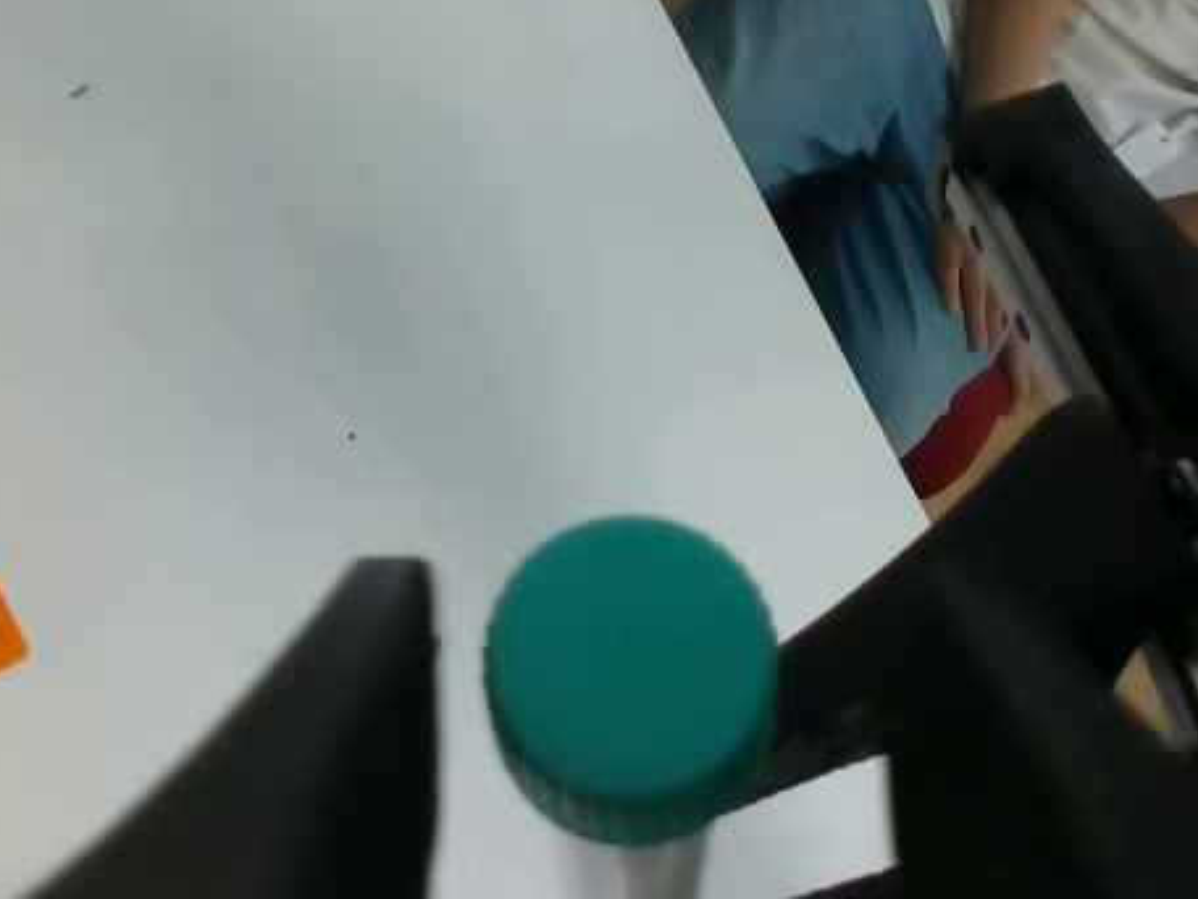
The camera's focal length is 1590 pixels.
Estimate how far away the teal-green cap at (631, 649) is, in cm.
10.6
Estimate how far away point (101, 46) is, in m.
0.430
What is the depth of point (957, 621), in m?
0.106
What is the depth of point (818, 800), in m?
0.526
